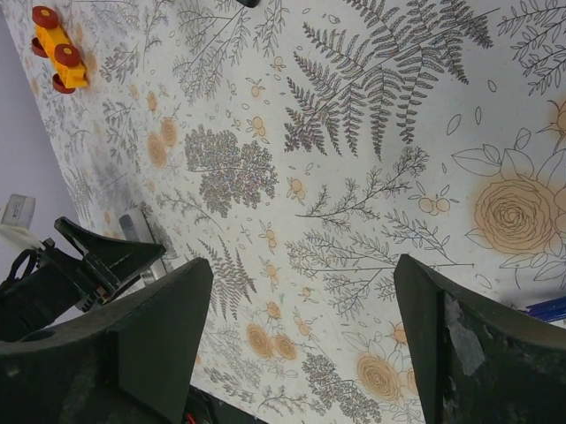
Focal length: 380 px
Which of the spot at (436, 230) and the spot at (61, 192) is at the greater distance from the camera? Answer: spot at (61, 192)
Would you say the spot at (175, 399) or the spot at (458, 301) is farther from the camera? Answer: spot at (175, 399)
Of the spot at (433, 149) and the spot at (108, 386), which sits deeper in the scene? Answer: spot at (433, 149)
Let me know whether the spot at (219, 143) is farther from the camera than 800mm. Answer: No.
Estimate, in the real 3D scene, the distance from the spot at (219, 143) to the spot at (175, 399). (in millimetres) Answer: 267
